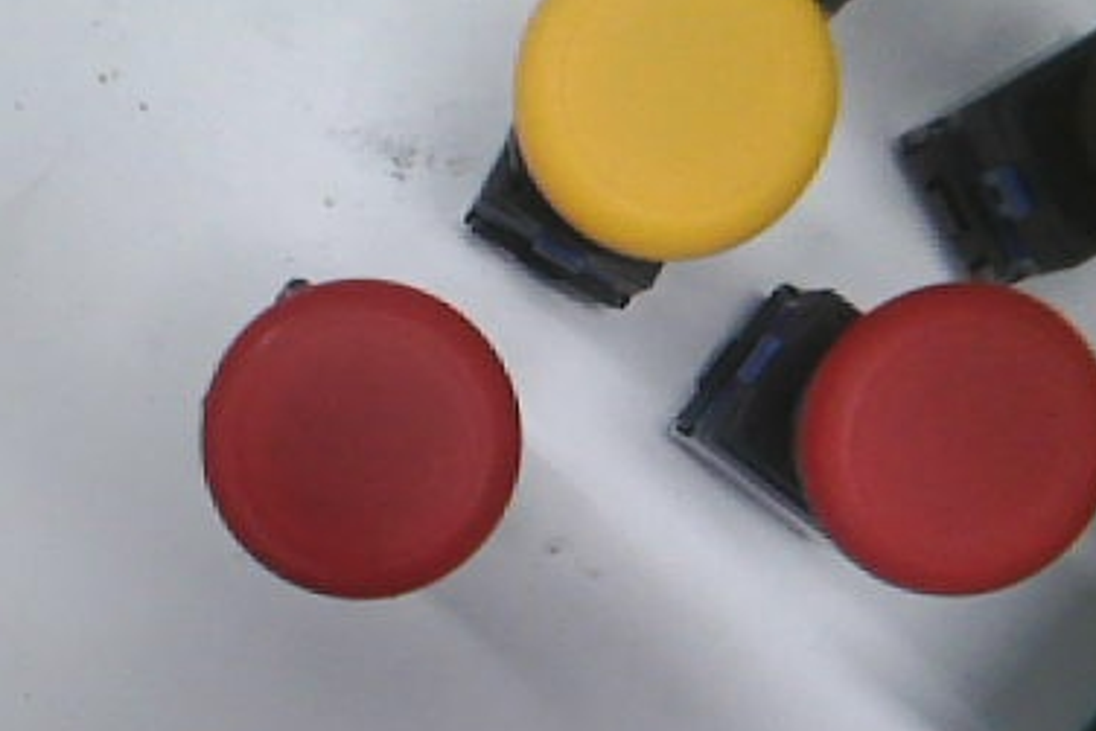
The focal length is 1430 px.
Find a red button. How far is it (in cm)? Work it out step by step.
Pixel: (362, 432)
Opposite edges: (205, 438), (520, 438)
Apparent size = 520 - 205 = 315 px
Real size ≈ 3.7 cm
Depth = focal length · real size / apparent size = 1430 · 3.7 / 315 = 16.8 cm
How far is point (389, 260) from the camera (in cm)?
24.1
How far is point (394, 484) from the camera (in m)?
0.169
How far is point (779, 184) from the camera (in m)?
0.169
